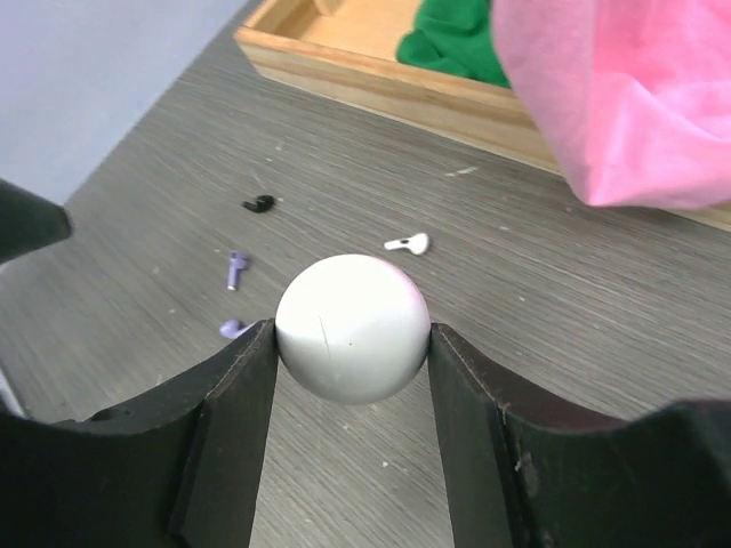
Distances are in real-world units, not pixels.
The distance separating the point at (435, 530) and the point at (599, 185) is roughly 19.9 cm.
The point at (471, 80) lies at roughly 30.4 cm from the camera.
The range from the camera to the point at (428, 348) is 14.4 cm.
